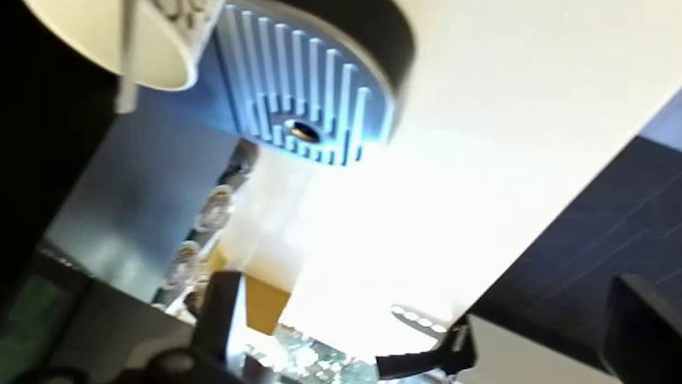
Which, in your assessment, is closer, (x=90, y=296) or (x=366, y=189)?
(x=90, y=296)

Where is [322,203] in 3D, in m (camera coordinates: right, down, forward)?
(-0.021, 0.012, 0.718)

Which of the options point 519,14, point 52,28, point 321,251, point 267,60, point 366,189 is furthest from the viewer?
point 321,251

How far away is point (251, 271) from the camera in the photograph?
3.951 feet

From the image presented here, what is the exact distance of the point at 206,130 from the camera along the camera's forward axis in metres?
0.484

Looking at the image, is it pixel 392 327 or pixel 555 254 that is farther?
pixel 555 254

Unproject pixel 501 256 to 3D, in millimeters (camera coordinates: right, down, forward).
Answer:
(150, 61, 644)

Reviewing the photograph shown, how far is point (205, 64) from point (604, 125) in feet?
0.810

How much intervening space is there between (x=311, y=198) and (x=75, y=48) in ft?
1.373

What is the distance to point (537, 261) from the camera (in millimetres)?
2884

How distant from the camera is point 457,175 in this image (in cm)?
53.2

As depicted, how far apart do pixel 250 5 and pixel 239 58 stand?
6.2 cm

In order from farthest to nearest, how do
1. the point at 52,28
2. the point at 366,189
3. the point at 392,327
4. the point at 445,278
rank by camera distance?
the point at 392,327, the point at 445,278, the point at 366,189, the point at 52,28

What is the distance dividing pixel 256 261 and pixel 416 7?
78.9 cm

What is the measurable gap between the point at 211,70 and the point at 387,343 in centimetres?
89.4

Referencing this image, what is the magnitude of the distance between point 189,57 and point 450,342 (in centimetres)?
77.7

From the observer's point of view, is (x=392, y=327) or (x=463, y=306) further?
(x=392, y=327)

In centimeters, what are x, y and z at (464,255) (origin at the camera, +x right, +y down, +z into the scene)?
(12.2, 6.4, 67.9)

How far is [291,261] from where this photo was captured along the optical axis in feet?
3.301

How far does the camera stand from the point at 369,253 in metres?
0.805

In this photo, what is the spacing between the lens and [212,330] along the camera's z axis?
0.126 meters

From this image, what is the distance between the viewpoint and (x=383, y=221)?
69.1 cm

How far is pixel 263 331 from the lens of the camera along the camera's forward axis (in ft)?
4.067
